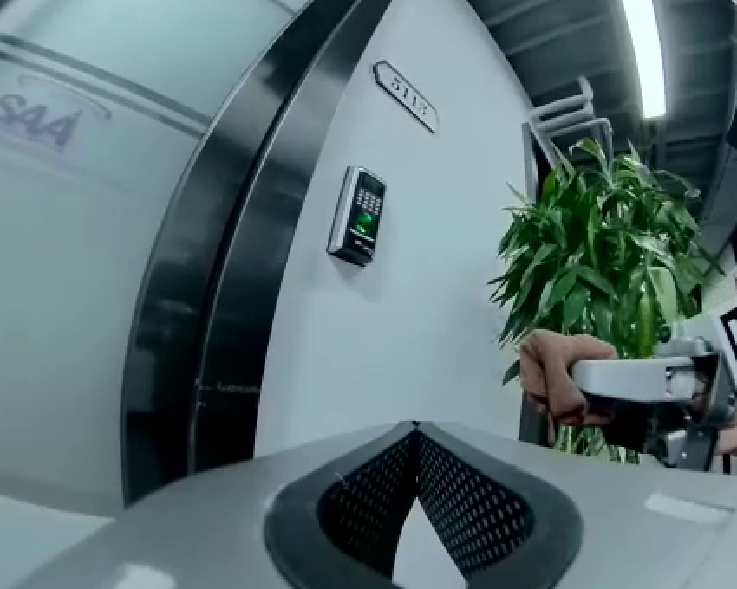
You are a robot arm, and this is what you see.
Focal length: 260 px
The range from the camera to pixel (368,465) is 8cm.
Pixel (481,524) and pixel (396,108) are 79cm apart.
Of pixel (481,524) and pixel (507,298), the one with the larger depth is pixel (507,298).
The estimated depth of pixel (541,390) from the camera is 17cm.
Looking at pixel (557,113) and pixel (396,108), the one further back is pixel (557,113).
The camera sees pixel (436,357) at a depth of 63cm.
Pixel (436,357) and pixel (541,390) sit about 47cm from each other.
